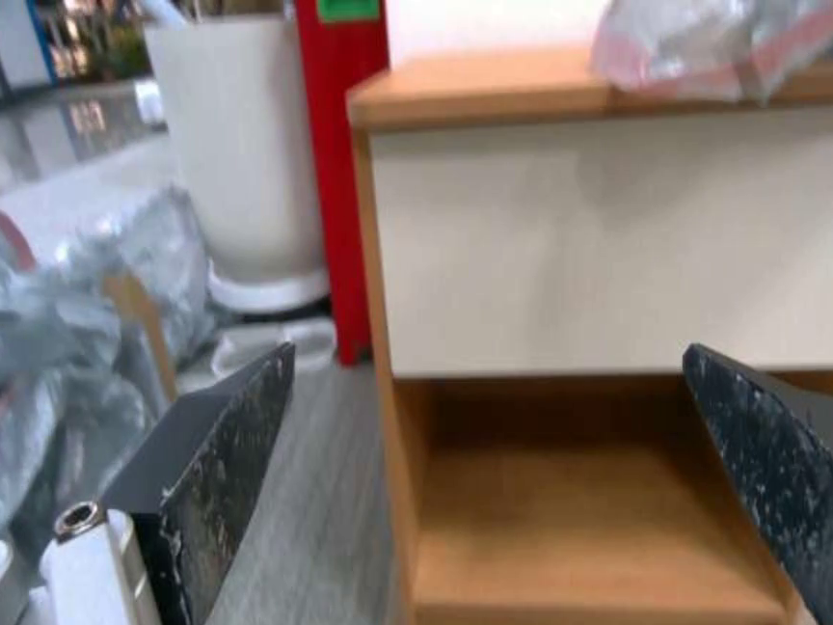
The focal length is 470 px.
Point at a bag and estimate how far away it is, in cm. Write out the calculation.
Location: (715, 40)
Edges: (592, 51), (823, 51)
Size in the image = 823 - 592 = 231 px
True size ≈ 13.3 cm
Distance from the camera = focal length × true size / size in the image = 470 × 13.3 / 231 = 27.1 cm
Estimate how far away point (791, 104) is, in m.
0.28
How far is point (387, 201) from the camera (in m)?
0.33
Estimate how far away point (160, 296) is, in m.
0.90
